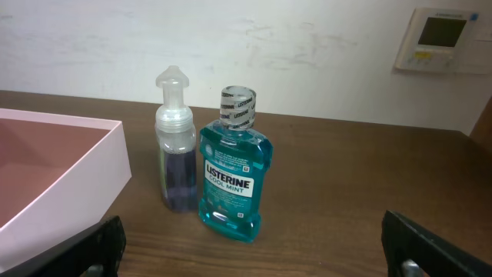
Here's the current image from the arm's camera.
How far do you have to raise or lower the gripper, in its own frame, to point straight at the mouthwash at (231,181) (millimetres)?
down 71 mm
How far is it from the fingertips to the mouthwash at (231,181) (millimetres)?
153 mm
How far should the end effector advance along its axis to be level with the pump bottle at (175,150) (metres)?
0.174 m
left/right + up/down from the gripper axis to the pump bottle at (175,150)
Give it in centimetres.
left 7.7 cm / down 5.6 cm
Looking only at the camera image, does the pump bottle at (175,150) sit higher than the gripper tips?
yes
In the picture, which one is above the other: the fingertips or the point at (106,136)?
the point at (106,136)
